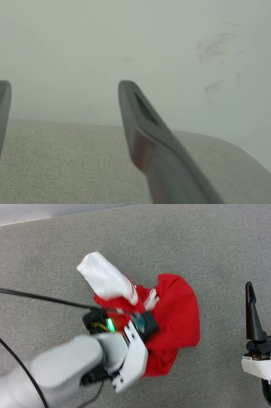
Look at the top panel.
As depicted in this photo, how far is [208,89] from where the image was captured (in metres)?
0.705

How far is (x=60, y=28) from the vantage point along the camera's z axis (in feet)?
1.819

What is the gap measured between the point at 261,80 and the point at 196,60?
6.75 inches

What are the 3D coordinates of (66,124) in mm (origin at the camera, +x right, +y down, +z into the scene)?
(-116, 40, 452)

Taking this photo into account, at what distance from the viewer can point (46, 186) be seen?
30.2 centimetres

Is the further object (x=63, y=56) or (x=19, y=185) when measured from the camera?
(x=63, y=56)

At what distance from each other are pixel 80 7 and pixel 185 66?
0.909 ft

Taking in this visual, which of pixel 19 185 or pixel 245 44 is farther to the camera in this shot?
pixel 245 44

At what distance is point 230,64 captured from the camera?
27.05 inches

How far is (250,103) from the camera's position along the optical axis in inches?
29.49

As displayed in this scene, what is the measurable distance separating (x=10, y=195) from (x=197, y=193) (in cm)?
26.2

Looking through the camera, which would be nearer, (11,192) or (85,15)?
(11,192)

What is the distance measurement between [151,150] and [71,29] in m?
0.526

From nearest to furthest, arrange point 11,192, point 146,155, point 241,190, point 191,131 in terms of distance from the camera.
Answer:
point 146,155
point 11,192
point 241,190
point 191,131

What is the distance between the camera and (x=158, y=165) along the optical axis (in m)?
0.079

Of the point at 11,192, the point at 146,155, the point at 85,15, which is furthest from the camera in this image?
the point at 85,15

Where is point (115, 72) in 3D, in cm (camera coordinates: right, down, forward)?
(-4.5, -6.8, 63.0)

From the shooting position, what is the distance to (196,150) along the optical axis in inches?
18.57

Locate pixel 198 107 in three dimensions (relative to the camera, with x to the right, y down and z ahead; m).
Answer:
(0.147, 0.011, 0.721)

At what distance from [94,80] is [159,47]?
0.536 ft

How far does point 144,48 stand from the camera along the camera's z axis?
621 millimetres

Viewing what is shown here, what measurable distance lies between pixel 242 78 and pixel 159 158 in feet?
2.231

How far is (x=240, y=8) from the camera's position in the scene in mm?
634
